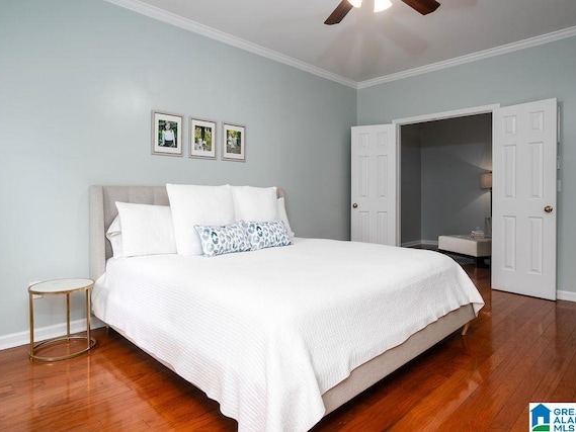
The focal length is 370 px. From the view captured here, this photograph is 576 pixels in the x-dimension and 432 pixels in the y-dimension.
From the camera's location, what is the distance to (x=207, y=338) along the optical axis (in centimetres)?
168

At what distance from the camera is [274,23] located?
138 inches

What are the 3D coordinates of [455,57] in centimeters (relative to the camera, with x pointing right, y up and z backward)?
(198, 189, -442)

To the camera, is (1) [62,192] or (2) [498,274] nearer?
(1) [62,192]

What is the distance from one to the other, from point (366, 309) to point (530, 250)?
3.05m

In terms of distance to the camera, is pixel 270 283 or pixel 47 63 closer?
pixel 270 283

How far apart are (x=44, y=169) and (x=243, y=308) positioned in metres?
2.06

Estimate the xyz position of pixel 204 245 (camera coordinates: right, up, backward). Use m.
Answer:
(-0.62, -0.22, -2.75)

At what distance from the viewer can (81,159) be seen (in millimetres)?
2835

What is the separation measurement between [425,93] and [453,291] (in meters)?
3.13

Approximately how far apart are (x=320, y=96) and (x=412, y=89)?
1.22 m

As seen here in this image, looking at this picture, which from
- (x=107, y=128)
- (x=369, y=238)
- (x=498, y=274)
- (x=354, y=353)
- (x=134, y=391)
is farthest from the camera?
(x=369, y=238)

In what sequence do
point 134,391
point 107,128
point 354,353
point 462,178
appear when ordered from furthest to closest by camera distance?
point 462,178 → point 107,128 → point 134,391 → point 354,353

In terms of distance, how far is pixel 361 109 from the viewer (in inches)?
214

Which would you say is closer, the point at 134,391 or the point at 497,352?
the point at 134,391

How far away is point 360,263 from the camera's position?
233cm

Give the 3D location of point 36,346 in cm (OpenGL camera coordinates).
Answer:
(-178, -92, -259)

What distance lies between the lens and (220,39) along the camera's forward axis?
369cm

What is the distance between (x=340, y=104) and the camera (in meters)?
5.17

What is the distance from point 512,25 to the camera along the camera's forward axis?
3610 mm

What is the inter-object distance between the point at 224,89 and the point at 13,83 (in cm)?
179

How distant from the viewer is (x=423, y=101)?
4798 mm

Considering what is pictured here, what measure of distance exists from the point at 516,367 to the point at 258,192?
237cm
